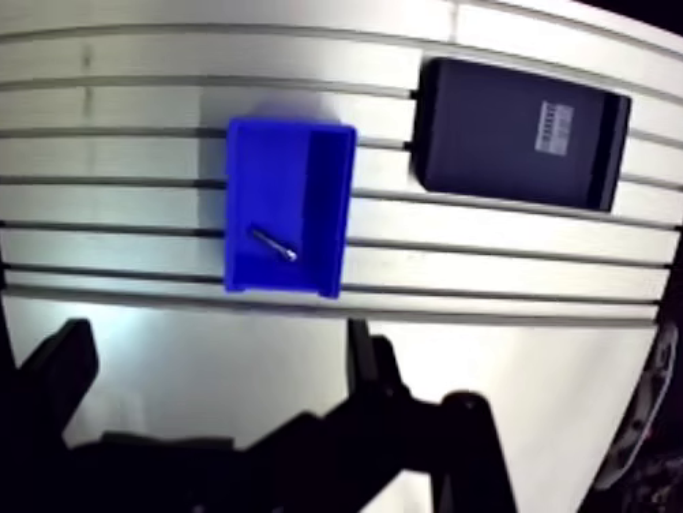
Which is nearest the camera out of the surface at (86,419) and the surface at (405,119)?
a) the surface at (405,119)
b) the surface at (86,419)
-> a
Which is nearest the camera out of the surface at (66,280) and the surface at (631,363)?
a) the surface at (66,280)
b) the surface at (631,363)
-> a
Say the depth of the surface at (41,330).
a) 517mm
b) 308mm
-> a
What is the distance between the surface at (41,330) and the surface at (222,422), measured point to point?
a) 128mm
b) 238mm
-> b
What's the distance from my viewpoint to the surface at (575,364)?
a) 589mm
b) 284mm
c) 137mm
d) 66mm
-> a
